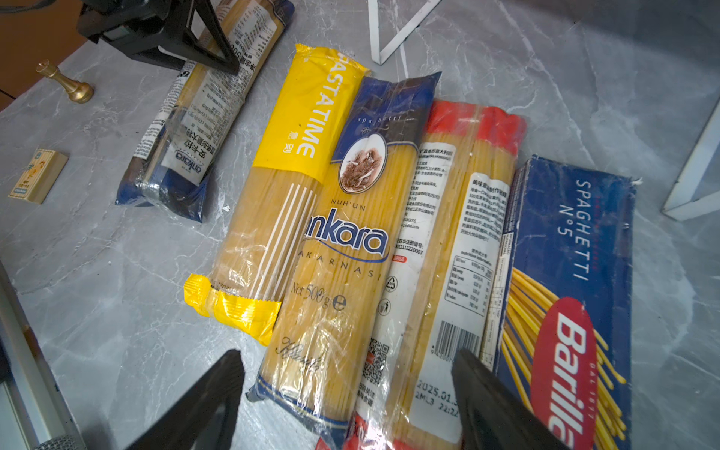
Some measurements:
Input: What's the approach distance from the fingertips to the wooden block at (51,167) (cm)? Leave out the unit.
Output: 23
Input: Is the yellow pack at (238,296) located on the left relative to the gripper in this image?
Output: yes
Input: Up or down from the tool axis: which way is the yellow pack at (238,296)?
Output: down
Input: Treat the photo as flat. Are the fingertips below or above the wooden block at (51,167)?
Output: below
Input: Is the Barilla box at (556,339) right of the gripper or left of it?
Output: right
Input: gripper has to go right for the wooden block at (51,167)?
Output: no
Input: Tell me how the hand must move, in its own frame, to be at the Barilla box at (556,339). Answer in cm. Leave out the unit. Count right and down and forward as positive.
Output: [12, 3, 4]
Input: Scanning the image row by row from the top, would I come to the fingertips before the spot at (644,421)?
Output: yes
